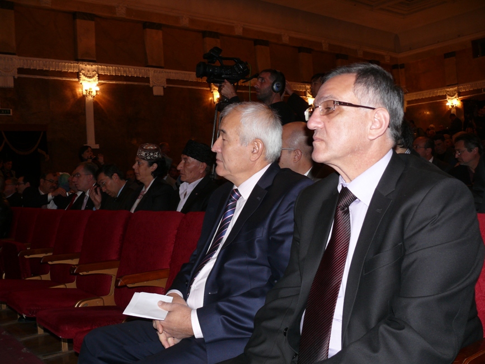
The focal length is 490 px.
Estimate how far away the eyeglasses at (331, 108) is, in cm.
112.6
